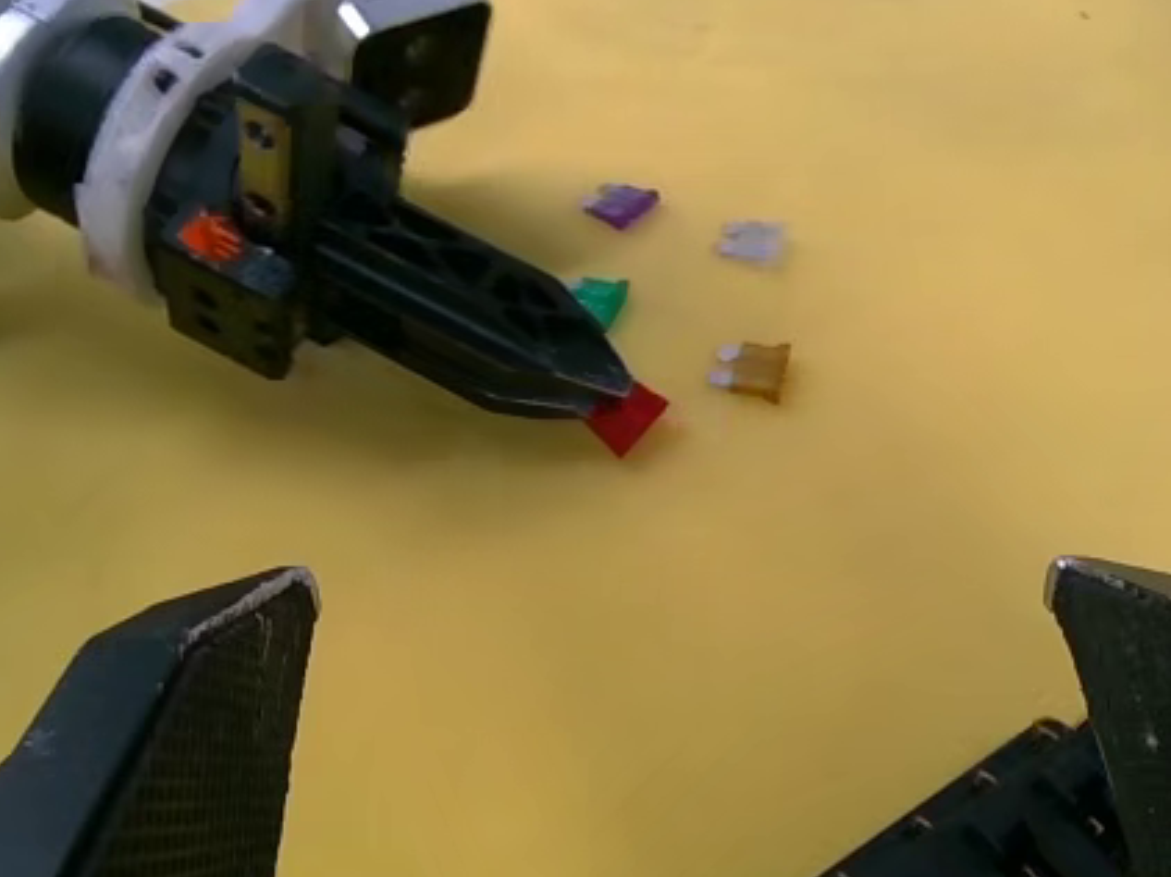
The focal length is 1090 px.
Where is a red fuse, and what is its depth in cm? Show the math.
Position in the image: (622, 420)
Endpoints: (602, 441), (651, 392)
Size in the image = sqrt((651 - 602)^2 + (441 - 392)^2) = 69 px
Real size ≈ 1.6 cm
Distance from the camera = focal length * real size / size in the image = 1090 * 1.6 / 69 = 25.3 cm
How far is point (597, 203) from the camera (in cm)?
31.9
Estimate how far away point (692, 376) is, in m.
0.268
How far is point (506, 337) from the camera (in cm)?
23.5
